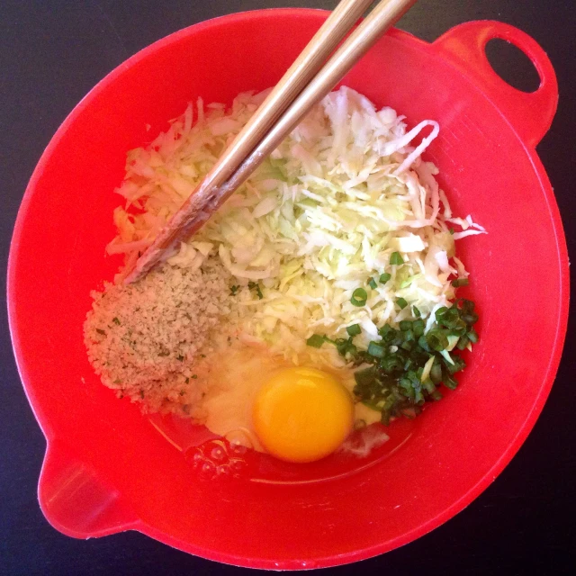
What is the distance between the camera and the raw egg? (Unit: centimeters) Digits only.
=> 30.1
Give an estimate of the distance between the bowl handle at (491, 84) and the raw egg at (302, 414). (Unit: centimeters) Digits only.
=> 14.4
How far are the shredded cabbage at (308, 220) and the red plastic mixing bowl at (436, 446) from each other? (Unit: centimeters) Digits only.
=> 10.5
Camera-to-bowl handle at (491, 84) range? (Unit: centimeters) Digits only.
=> 27.8
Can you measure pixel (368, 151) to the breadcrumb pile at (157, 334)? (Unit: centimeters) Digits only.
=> 11.2
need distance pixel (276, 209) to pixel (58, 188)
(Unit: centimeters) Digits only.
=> 8.7
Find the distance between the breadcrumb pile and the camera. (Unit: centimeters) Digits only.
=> 29.6
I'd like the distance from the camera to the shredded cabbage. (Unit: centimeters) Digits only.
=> 31.2
